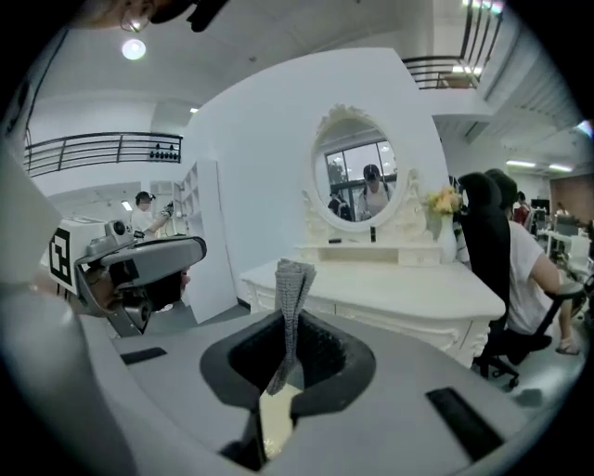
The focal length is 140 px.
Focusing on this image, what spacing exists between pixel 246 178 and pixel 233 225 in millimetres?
526

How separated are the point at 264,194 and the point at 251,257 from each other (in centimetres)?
60.4

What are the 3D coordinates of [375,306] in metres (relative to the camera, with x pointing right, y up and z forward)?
(0.210, -0.173, 0.317)

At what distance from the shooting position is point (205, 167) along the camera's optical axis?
4.643ft

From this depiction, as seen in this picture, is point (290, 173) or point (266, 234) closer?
point (290, 173)

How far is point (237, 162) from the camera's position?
1.25 meters

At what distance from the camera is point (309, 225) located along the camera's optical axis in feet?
2.81

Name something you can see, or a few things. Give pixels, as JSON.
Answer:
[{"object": "grey cloth", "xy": [292, 283]}]

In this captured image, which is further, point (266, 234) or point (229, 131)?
point (229, 131)

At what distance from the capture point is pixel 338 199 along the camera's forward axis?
75.9cm

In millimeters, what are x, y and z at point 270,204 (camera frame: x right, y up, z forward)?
(-187, 276, 1054)

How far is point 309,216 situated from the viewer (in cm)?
84.8

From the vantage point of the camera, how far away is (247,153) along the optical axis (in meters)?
1.14

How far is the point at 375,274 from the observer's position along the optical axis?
0.48 m

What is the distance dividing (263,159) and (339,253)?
3.049 feet

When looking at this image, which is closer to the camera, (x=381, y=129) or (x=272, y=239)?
(x=381, y=129)

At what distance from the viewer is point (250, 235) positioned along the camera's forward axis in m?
1.28

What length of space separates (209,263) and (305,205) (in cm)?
132.4
